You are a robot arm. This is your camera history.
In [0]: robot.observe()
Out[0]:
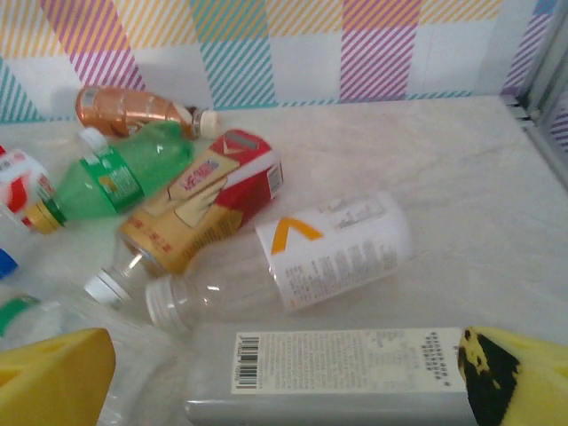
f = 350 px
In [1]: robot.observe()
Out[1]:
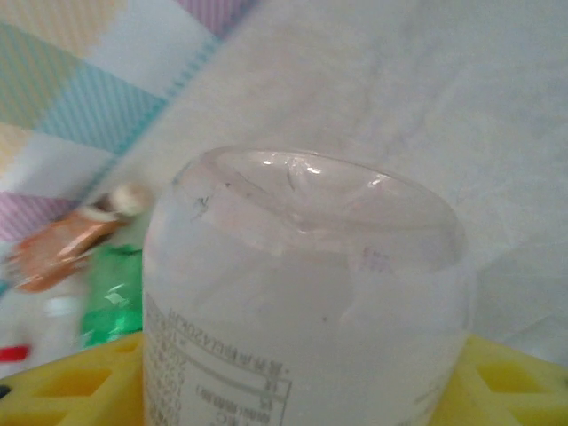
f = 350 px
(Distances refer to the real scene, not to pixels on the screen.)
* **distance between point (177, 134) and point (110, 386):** 31.3cm
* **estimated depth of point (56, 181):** 38.9cm
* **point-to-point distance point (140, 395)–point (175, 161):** 30.4cm
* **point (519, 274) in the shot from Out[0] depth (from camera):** 27.1cm
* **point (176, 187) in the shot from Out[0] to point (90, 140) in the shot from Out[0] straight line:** 16.5cm
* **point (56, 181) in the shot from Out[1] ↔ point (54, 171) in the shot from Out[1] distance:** 1.7cm
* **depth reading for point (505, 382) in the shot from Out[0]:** 7.5cm
